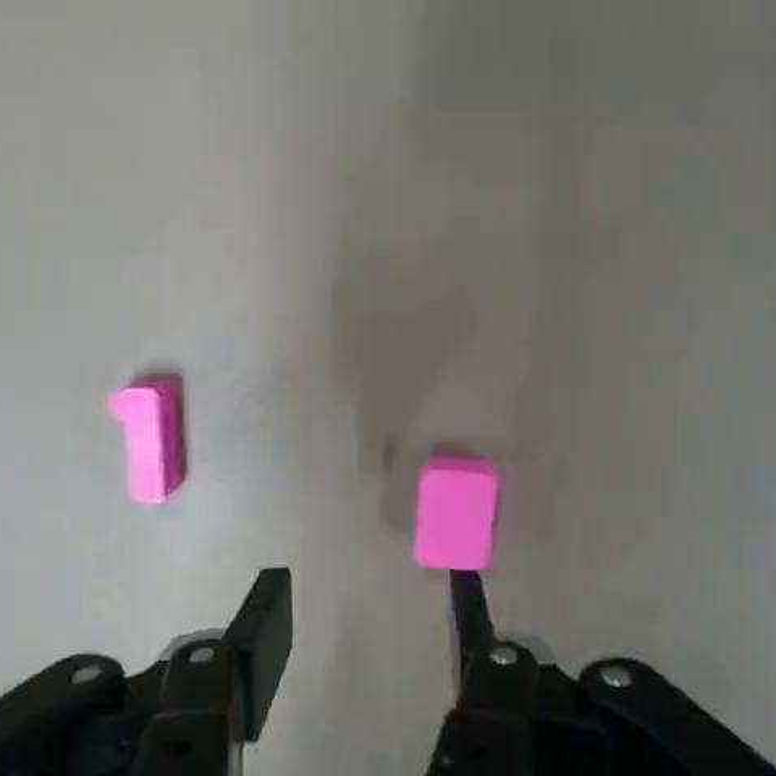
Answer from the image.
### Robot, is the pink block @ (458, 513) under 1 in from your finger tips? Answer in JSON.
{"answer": false}

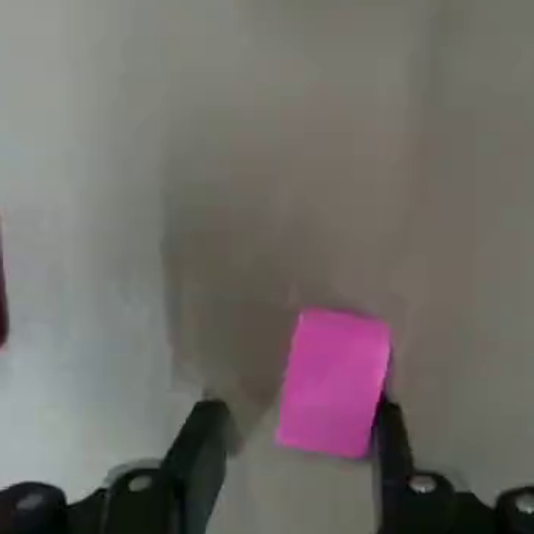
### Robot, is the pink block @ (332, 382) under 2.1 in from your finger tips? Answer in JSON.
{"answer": true}

